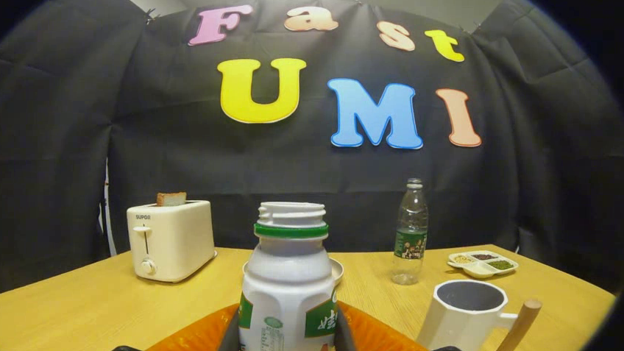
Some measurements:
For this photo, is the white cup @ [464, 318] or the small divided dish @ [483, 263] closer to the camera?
white cup
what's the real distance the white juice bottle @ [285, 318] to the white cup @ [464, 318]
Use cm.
12.3
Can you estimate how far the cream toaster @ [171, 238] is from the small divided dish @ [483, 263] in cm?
62.5
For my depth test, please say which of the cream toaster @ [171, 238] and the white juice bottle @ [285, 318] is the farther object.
cream toaster
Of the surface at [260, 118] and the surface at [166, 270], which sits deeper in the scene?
surface at [260, 118]
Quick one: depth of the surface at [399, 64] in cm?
86.9
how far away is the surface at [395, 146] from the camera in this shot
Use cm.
81.3
